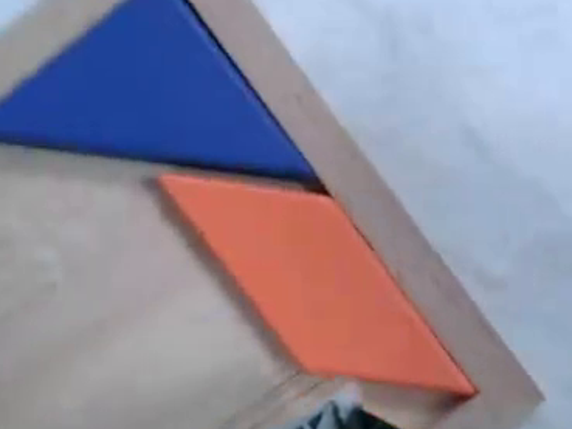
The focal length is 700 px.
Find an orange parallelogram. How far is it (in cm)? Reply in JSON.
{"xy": [317, 284], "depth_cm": 14.3}
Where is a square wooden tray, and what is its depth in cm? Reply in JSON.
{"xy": [34, 333], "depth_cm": 14.5}
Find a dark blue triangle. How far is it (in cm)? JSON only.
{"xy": [144, 85], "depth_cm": 13.9}
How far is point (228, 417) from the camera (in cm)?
14.6
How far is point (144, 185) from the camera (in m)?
0.14
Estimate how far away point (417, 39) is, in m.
0.14
